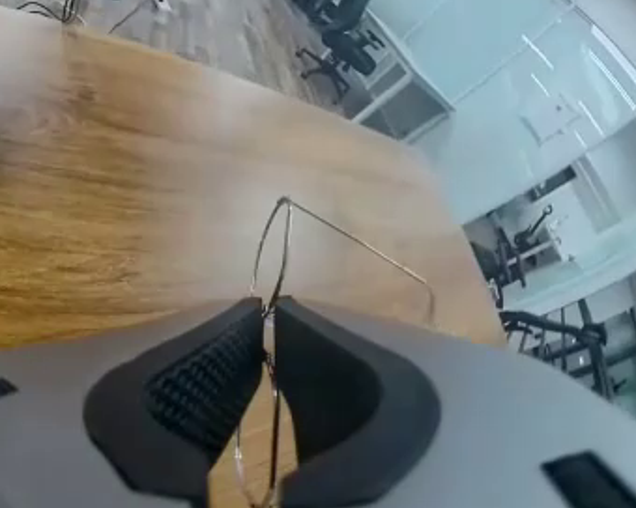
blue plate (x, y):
Can't see any blue plate.
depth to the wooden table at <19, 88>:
0.13 m.
